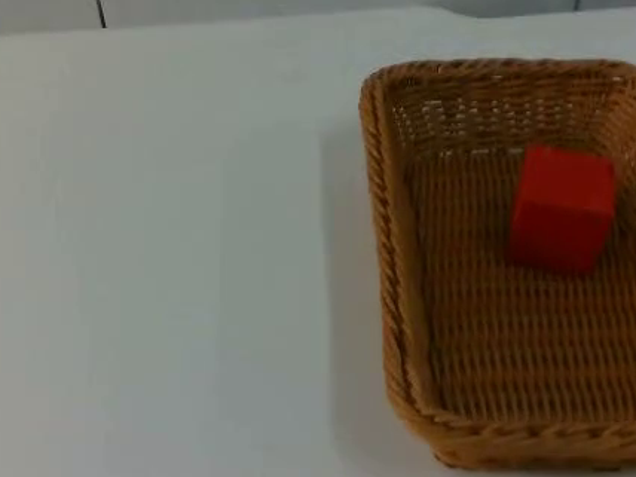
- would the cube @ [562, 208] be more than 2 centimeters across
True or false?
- True.
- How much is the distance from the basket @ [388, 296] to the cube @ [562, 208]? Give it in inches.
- Around 4.6 inches, point to point.
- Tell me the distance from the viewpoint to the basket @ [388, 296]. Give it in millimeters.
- 454 millimeters from the camera.
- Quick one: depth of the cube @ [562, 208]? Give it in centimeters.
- 49.6 centimeters from the camera.
